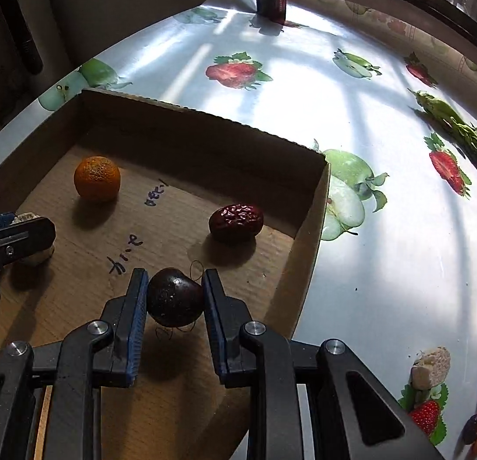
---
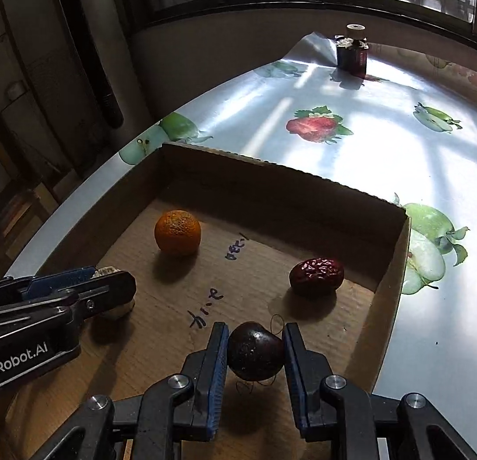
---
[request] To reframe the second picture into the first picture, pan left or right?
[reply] Right
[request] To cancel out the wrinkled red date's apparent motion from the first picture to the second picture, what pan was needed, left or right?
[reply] Right
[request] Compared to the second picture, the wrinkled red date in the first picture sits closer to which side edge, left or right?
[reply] Left
